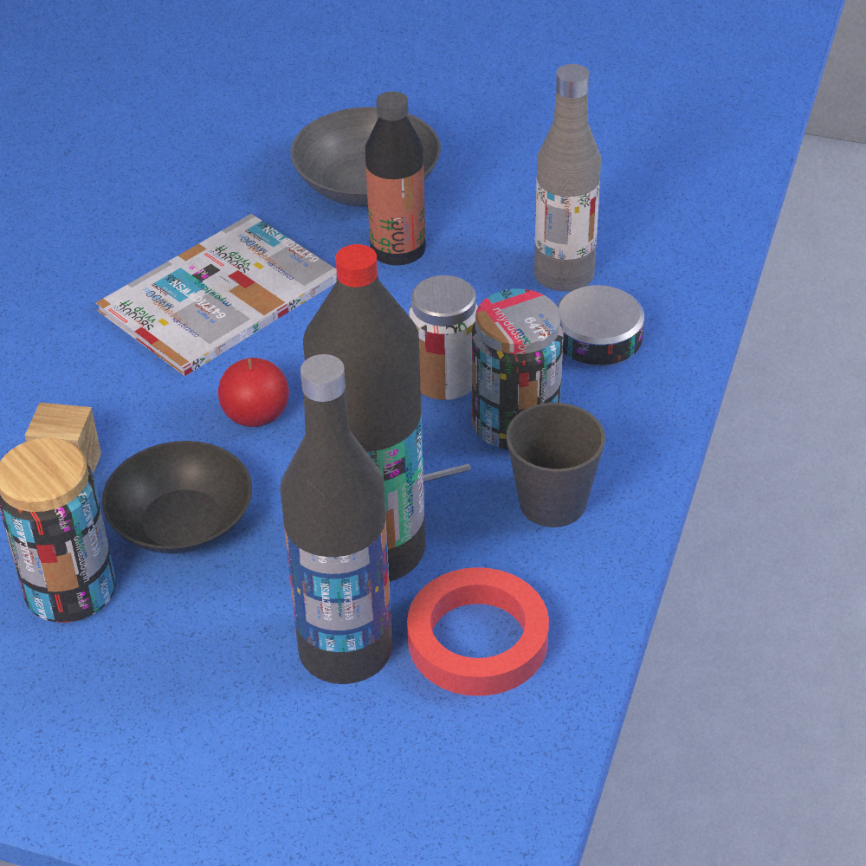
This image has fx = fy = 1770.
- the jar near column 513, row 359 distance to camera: 4.9 feet.
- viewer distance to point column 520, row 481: 4.9 feet.
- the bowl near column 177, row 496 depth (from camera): 5.1 feet.
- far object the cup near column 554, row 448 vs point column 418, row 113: Point column 418, row 113.
